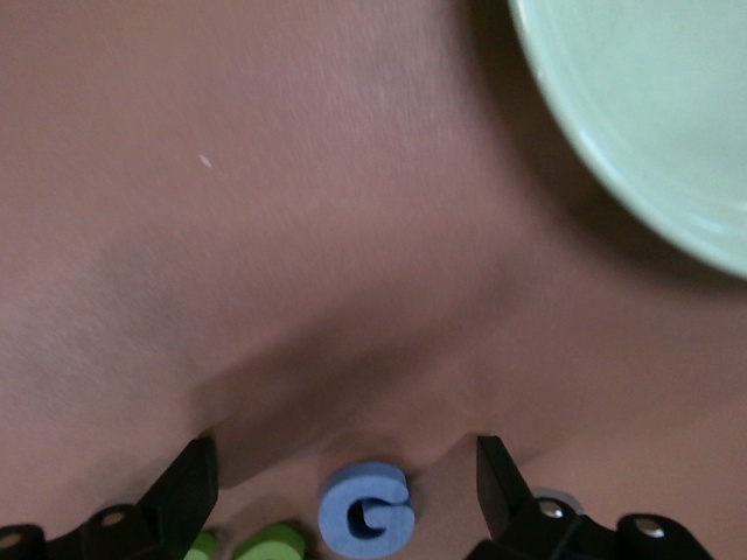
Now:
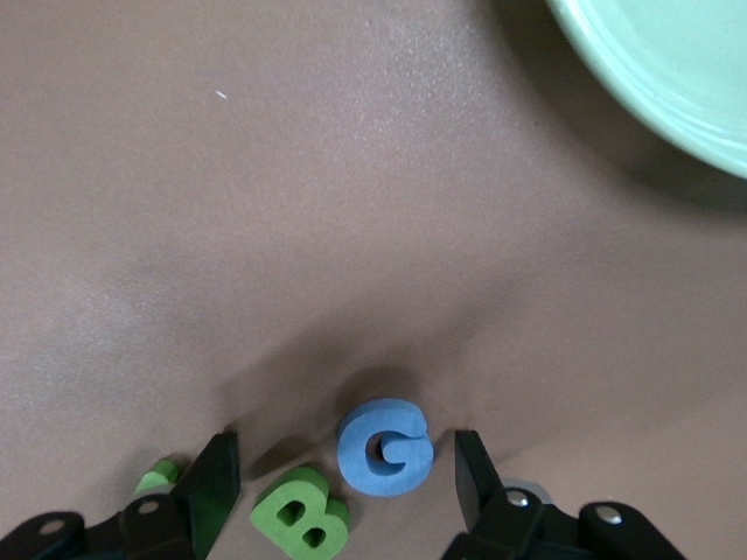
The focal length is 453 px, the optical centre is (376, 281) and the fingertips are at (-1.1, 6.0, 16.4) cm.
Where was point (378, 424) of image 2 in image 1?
[360, 490]
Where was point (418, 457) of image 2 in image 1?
[399, 523]
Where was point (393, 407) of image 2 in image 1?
[376, 473]
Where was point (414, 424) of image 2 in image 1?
[396, 490]
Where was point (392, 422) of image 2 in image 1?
[374, 489]
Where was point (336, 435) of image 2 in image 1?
[318, 498]
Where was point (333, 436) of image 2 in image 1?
[314, 497]
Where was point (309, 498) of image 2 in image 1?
[285, 558]
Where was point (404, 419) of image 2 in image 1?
[386, 486]
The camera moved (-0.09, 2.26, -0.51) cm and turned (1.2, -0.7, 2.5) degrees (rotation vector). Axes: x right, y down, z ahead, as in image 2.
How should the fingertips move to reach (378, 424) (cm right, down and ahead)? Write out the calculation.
Same point in image 1: (360, 490)
Lens distortion: small
Without the rotation = (360, 490) rotated by (-1.2, 0.7, -2.5) degrees = (375, 502)
Disparity in y = 502 - 424 = 78 px
Pixels from centre = 502 - 281 = 221 px
Depth = (focal length * move down - pixels from centre * move ahead) / disparity = (453 * 2.26 - 221 * (-0.51)) / 78 = (1023.78 - (-112.71)) / 78 = 1136.49 / 78 = 14.6 cm
Right of the camera = (x - centre x) * depth / focal length = (378 - 376) * 14.6 / 453 = 0.1 cm
Down from the camera = (y - centre y) * depth / focal length = (424 - 281) * 14.6 / 453 = 4.6 cm
From the fingertips = (right, down, depth) - fingertips = (0.1, 4.6, 14.6) - (-1.1, 6.0, 16.4) = (1.2, -1.4, -1.8) cm
Between the fingers? maybe
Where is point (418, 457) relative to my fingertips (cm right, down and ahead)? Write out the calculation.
Same point in image 1: (399, 523)
Lens distortion: small
Without the rotation = (399, 523) rotated by (-1.2, 0.7, -2.5) degrees = (416, 534)
Disparity in y = 534 - 457 = 77 px
Pixels from centre = 534 - 281 = 253 px
Depth = (focal length * move down - pixels from centre * move ahead) / disparity = (453 * 2.26 - 253 * (-0.51)) / 77 = (1023.78 - (-129.03)) / 77 = 1152.81 / 77 = 15.0 cm
Right of the camera = (x - centre x) * depth / focal length = (418 - 376) * 15.0 / 453 = 1.4 cm
Down from the camera = (y - centre y) * depth / focal length = (457 - 281) * 15.0 / 453 = 5.8 cm
From the fingertips = (right, down, depth) - fingertips = (1.4, 5.8, 15.0) - (-1.1, 6.0, 16.4) = (2.5, -0.2, -1.4) cm
Between the fingers? maybe
